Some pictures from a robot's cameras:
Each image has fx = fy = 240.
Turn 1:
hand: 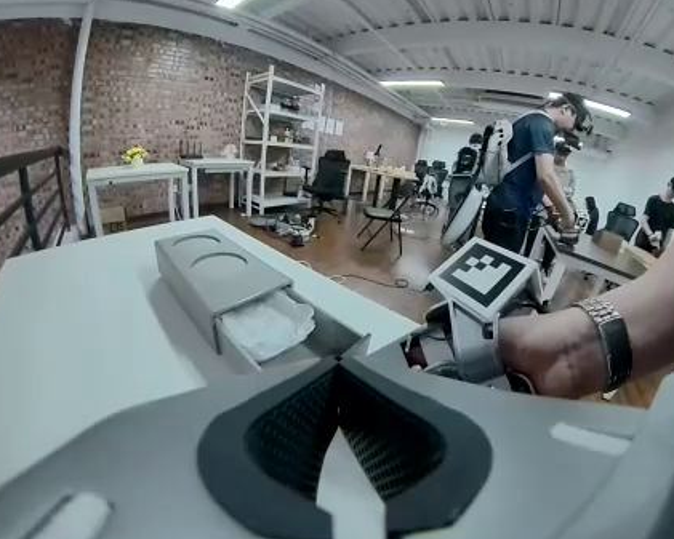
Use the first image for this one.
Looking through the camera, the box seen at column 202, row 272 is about 27.9 centimetres away.
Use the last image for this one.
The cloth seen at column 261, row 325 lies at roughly 24.1 centimetres from the camera.
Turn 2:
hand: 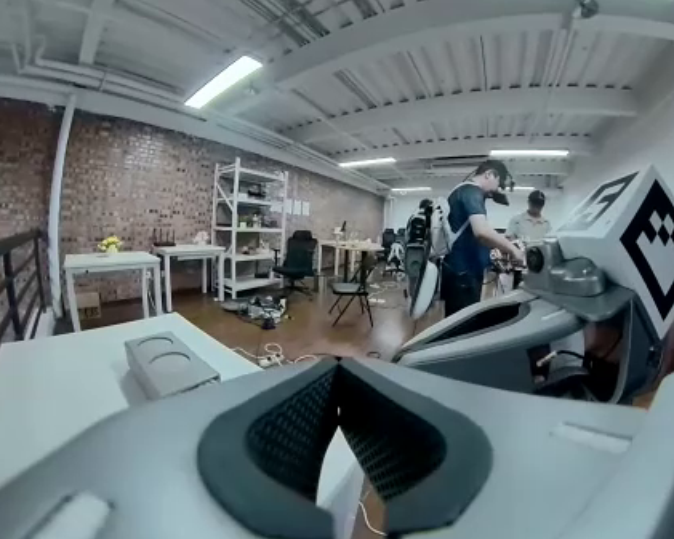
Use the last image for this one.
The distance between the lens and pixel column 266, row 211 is 377.9 centimetres.
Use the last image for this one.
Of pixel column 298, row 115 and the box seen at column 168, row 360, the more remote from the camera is pixel column 298, row 115.
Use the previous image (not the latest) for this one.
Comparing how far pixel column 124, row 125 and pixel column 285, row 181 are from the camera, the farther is pixel column 285, row 181.
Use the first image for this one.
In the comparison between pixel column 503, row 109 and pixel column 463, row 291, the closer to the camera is pixel column 463, row 291.
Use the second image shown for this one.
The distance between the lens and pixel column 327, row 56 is 156.6 centimetres.
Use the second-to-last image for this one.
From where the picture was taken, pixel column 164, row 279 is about 34.5 centimetres away.
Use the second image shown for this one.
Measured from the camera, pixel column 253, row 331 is 224.1 centimetres away.
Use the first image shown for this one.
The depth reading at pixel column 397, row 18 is 196.9 centimetres.
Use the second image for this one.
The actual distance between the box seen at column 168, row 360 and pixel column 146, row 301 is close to 231.4 centimetres.
